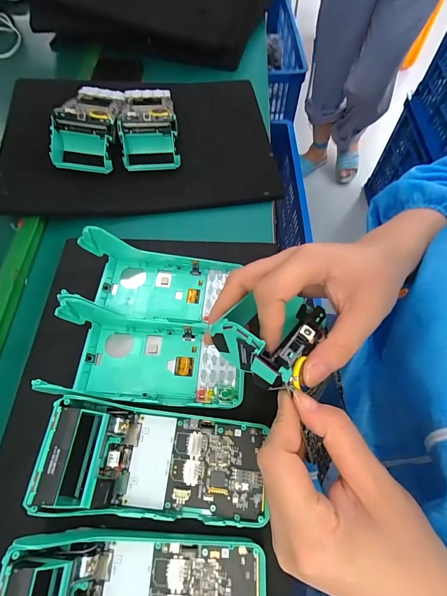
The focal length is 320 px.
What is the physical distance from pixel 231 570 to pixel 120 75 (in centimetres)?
71.5

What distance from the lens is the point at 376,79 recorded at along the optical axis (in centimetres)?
101.1

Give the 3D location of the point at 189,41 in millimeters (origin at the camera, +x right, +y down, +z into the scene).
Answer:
(-52, -399, 497)

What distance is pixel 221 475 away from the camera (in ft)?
0.85

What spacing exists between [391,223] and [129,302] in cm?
26.9

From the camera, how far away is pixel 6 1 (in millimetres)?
613

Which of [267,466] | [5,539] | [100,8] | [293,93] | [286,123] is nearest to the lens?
[267,466]

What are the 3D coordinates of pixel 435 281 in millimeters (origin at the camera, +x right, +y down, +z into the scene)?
(157, -13, 237)

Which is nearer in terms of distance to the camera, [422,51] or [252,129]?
[252,129]

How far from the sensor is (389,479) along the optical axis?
17.5 cm

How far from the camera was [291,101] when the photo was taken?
122.8 cm

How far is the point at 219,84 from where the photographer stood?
1.666 ft

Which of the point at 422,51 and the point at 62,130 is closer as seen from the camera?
the point at 62,130

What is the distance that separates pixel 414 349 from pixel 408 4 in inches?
42.28

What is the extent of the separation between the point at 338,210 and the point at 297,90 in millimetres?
623

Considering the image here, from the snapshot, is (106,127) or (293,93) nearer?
(106,127)

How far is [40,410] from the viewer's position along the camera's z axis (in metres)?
0.29

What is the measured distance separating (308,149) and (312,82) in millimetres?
304

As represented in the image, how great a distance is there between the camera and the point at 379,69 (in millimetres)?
988

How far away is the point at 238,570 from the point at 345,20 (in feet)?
4.21

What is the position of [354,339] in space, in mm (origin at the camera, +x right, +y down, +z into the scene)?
(84, 27, 206)

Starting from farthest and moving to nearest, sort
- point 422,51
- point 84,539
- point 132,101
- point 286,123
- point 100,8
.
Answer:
point 422,51 > point 286,123 > point 100,8 > point 132,101 > point 84,539

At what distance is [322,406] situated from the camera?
190 mm
